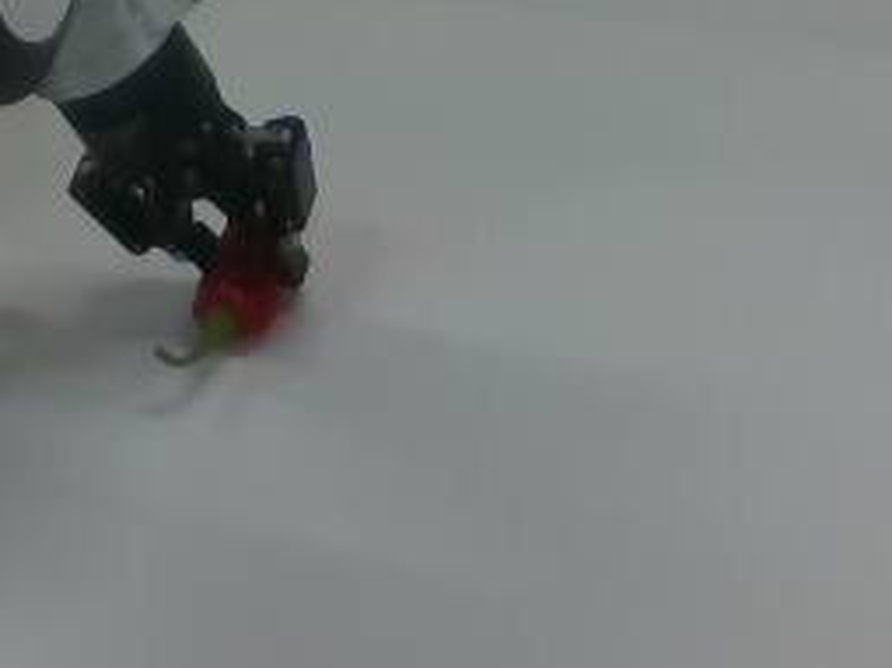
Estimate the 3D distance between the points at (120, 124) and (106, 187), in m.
0.094
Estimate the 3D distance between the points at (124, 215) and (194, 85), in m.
0.111
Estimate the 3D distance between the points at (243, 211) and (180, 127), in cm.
6.9
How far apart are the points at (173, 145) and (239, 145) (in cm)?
3.8
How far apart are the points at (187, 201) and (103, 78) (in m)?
0.118
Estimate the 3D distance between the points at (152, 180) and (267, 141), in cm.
6.5
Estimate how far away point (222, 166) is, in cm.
106.6
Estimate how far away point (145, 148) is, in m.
1.035
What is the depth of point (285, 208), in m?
1.074
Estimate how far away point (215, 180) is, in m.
1.071
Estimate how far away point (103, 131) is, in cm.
103.0
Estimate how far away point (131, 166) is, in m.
1.043
